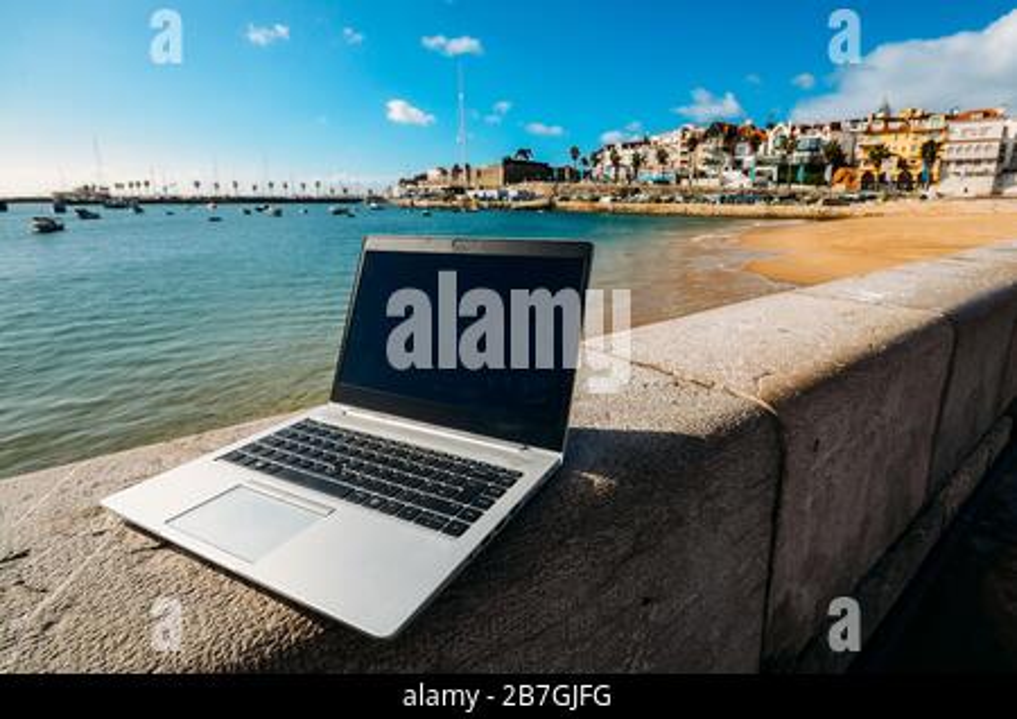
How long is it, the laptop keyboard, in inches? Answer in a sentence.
Judging from the image, the laptop keyboard is about 9.7 in long.
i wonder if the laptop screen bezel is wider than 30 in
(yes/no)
No.
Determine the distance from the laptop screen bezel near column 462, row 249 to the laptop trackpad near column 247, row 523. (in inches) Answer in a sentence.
The straight-line distance between the laptop screen bezel near column 462, row 249 and the laptop trackpad near column 247, row 523 is 14.0 in.
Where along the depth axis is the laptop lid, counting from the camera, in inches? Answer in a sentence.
Relative to the camera, the laptop lid sits at a depth of 26.7 in.
